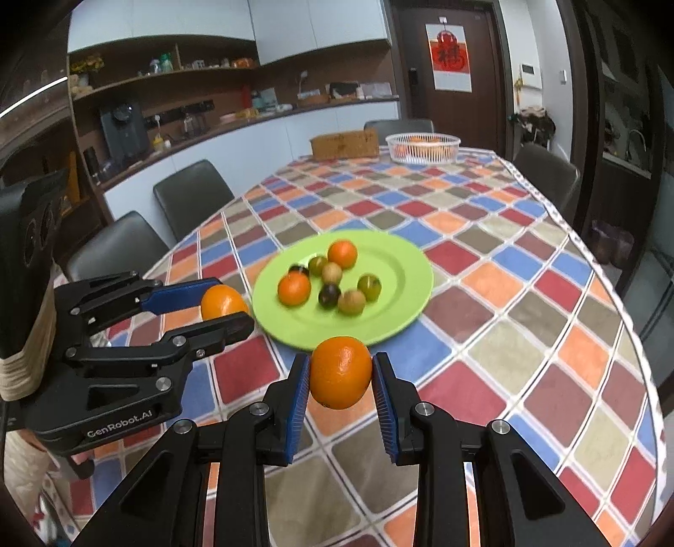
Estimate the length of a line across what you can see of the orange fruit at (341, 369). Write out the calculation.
Real size ≈ 3.4 cm
Opposite edges: (341, 336), (341, 409)
Size in the image = 409 - 336 = 73 px
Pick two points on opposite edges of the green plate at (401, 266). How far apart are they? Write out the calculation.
Real size ≈ 21.5 cm
Opposite edges: (252, 296), (433, 280)
Size in the image = sqrt((433 - 252)^2 + (296 - 280)^2) = 182 px
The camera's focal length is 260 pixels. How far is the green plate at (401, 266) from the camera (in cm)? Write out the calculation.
Depth = focal length * real size / size in the image = 260 * 21.5 / 182 = 30.7 cm
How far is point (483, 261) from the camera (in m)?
0.324
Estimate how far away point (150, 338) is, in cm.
30.6
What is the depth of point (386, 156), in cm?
86.2
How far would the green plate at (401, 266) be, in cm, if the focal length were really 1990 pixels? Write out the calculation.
Depth = focal length * real size / size in the image = 1990 * 21.5 / 182 = 235.1 cm
